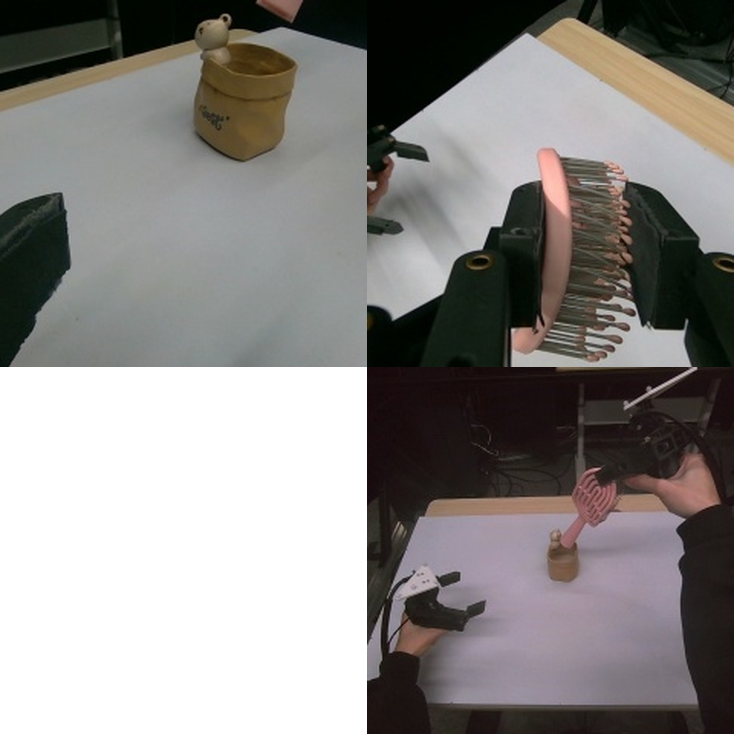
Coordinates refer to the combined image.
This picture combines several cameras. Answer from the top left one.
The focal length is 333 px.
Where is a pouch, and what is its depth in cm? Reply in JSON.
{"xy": [244, 104], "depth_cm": 25.6}
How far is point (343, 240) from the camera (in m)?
0.229
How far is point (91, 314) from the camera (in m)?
0.179
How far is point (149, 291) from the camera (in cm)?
19.2
